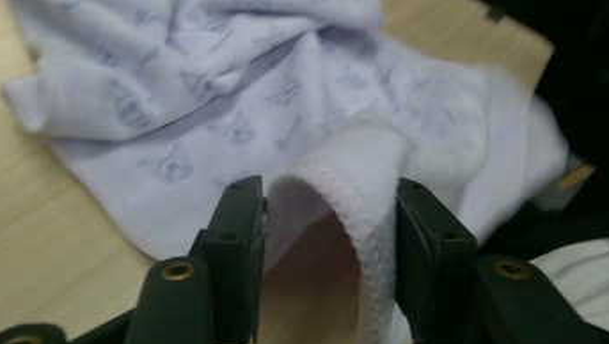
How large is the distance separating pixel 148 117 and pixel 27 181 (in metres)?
0.07

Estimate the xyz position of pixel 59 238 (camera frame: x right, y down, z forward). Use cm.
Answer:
(-12.7, 3.4, 19.1)

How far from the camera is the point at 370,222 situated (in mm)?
86

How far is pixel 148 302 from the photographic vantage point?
59mm

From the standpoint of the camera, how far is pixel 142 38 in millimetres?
244

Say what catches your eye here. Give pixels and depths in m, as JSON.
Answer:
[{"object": "stitched hem", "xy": [354, 227], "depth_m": 0.087}]

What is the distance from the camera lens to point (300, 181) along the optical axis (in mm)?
104

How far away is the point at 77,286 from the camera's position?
0.18 meters

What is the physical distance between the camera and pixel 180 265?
0.07 m

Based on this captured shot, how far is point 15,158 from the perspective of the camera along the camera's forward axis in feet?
0.69

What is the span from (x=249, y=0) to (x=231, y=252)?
270 millimetres

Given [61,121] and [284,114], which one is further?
[284,114]

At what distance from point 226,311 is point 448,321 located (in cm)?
4.4

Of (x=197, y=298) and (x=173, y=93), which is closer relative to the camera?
(x=197, y=298)

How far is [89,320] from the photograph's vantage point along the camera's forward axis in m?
0.17

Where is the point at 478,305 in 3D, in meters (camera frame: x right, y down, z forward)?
(0.031, 0.024, 0.068)

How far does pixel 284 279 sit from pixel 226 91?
133 mm

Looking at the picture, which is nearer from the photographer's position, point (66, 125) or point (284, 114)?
point (66, 125)
